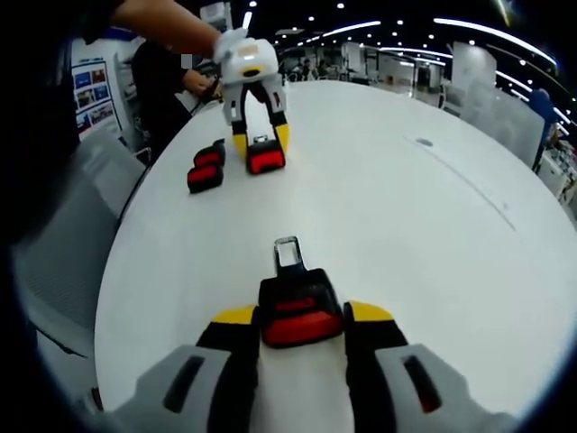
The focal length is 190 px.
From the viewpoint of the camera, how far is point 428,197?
193 mm

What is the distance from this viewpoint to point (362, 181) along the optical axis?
0.224 m

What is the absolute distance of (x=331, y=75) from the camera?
4.522m

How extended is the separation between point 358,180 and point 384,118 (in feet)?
1.128

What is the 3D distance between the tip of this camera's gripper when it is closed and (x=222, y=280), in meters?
0.071

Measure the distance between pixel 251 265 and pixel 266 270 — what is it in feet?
0.048

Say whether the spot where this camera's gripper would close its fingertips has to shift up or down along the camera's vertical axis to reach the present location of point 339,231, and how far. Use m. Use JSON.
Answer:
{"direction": "up", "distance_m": 0.052}

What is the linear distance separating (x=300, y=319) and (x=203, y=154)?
11.02 inches

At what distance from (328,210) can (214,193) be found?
154 millimetres

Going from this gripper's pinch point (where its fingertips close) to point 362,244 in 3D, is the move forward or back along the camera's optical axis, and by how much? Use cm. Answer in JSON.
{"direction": "forward", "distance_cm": 3.5}

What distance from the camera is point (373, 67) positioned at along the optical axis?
4.115 meters

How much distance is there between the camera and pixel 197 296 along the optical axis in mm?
138

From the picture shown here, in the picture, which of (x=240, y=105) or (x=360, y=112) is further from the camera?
(x=360, y=112)

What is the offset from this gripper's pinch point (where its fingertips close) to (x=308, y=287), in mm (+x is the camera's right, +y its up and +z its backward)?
(4, 21, 13)

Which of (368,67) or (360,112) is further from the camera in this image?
(368,67)

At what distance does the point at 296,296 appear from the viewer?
10.7 centimetres

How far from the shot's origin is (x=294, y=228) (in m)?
0.181

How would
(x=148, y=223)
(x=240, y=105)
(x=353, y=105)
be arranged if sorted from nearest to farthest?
(x=148, y=223)
(x=240, y=105)
(x=353, y=105)

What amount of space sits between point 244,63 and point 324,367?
305 millimetres

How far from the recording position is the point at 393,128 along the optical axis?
364 millimetres

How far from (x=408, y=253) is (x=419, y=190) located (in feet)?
0.345

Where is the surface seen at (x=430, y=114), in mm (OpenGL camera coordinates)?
(529, 420, -521)

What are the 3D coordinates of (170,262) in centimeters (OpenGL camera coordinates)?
(-13.1, -4.3, -16.5)

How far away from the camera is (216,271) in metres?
0.155

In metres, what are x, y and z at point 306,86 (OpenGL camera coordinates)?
(0.075, 0.924, -1.068)

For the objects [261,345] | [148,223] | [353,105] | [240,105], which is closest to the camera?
[261,345]

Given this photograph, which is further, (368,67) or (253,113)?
(368,67)
